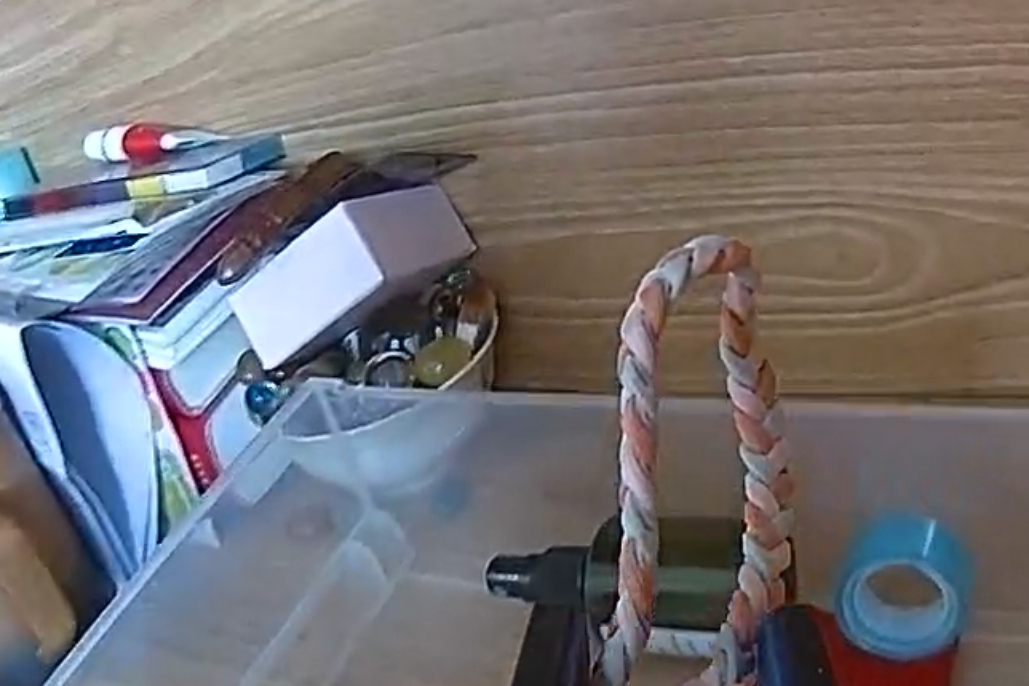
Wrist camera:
Question: Taking x to grow rightward, would the offset dx = x_object - x_centre for the blue tape roll be positive or negative?
Answer: positive

Question: Moving the blue tape roll which way, right or left, would make it more off-centre in the picture?
Answer: right

